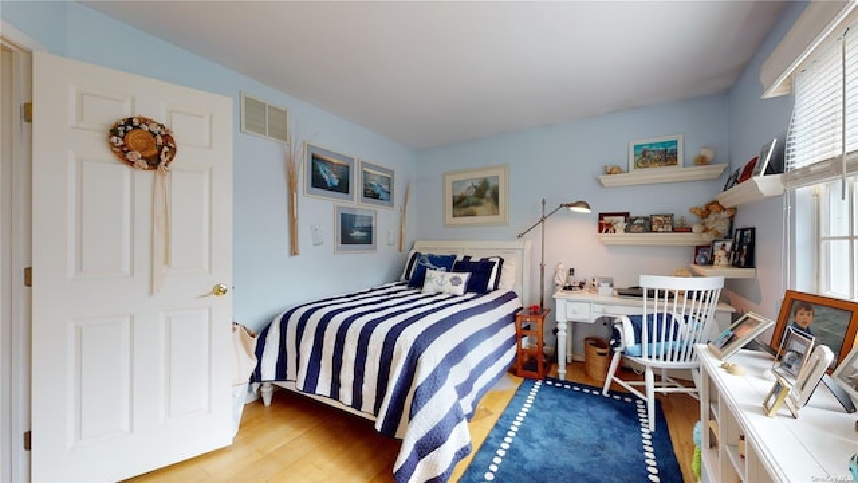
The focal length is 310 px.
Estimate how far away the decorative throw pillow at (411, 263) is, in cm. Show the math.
Endpoints: (416, 250), (402, 281)
Physical size ≈ 40.9 cm
Apparent size = √((416 − 402)² + (281 − 250)²) = 34 px
Depth = focal length × physical size ÷ apparent size = 310 × 40.9 ÷ 34 = 372.9 cm
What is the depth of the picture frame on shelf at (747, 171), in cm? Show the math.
Endpoints: (759, 156), (736, 182)
Physical size ≈ 21.6 cm
Apparent size = √((759 − 736)² + (182 − 156)²) = 35 px
Depth = focal length × physical size ÷ apparent size = 310 × 21.6 ÷ 35 = 191.3 cm
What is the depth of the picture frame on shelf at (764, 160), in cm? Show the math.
Endpoints: (772, 138), (758, 177)
Physical size ≈ 21.6 cm
Apparent size = √((772 − 758)² + (177 − 138)²) = 41 px
Depth = focal length × physical size ÷ apparent size = 310 × 21.6 ÷ 41 = 163.3 cm
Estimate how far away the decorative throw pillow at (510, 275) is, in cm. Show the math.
Endpoints: (514, 257), (508, 290)
Physical size ≈ 34.2 cm
Apparent size = √((514 − 508)² + (290 − 257)²) = 34 px
Depth = focal length × physical size ÷ apparent size = 310 × 34.2 ÷ 34 = 311.8 cm
